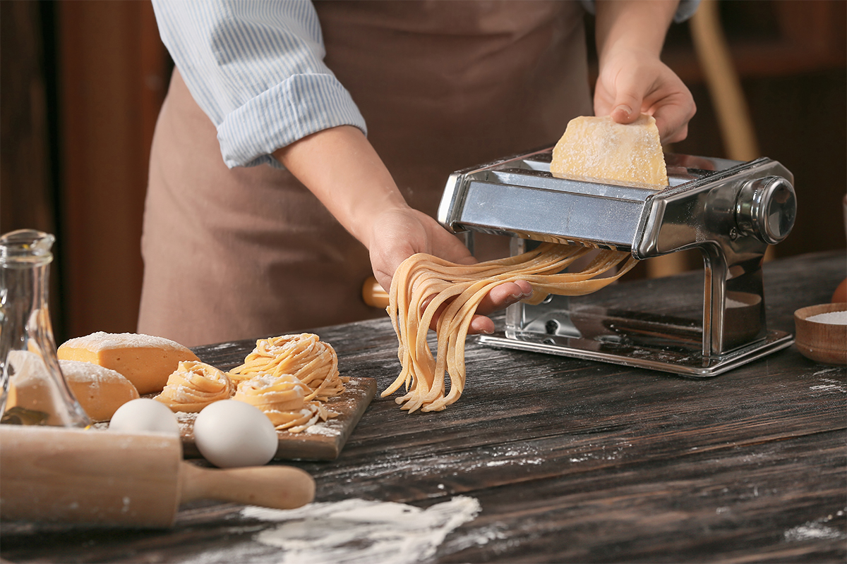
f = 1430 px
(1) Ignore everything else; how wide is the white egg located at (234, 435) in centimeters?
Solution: 4.2
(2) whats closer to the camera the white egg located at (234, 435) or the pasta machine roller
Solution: white egg
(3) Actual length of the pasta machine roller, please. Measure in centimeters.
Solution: 24.3
